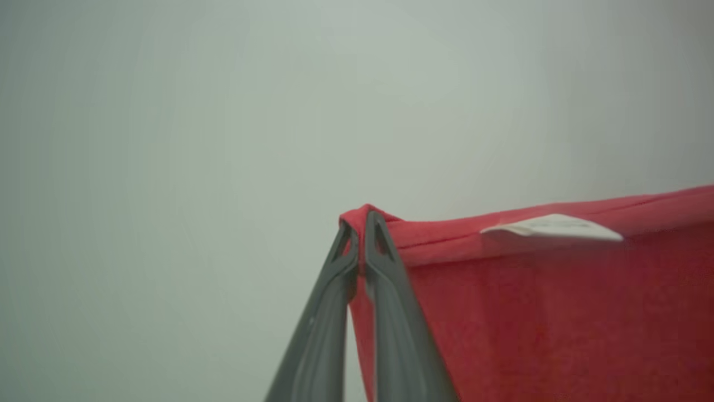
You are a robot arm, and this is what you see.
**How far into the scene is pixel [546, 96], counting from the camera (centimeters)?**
69.4 cm

